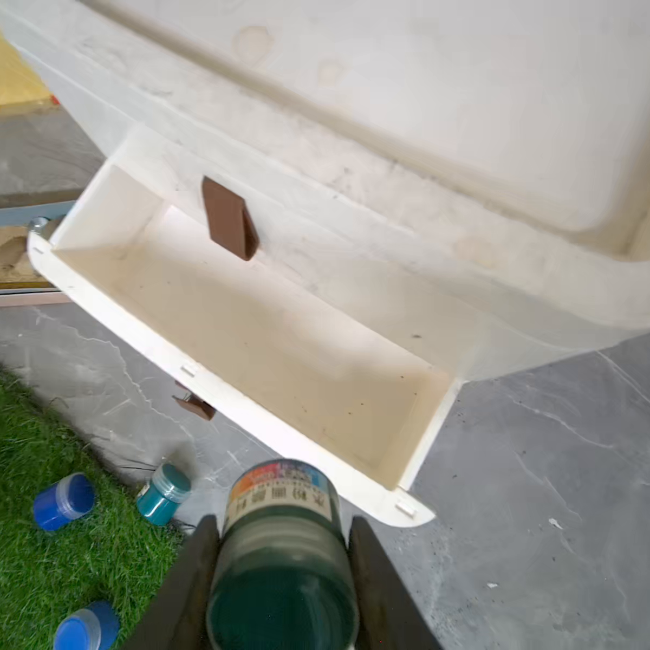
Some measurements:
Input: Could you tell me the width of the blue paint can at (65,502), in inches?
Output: 1.3 inches
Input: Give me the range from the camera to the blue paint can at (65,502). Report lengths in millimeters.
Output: 303 millimeters
